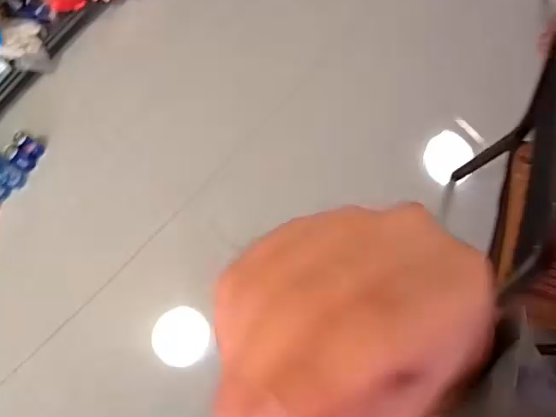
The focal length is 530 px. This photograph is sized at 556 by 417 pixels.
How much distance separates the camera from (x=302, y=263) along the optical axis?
154 mm

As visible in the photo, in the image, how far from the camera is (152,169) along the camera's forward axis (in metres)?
1.920

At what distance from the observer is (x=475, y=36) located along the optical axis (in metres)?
1.936

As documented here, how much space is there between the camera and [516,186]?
1.041 meters

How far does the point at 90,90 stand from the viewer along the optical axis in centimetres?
176.8
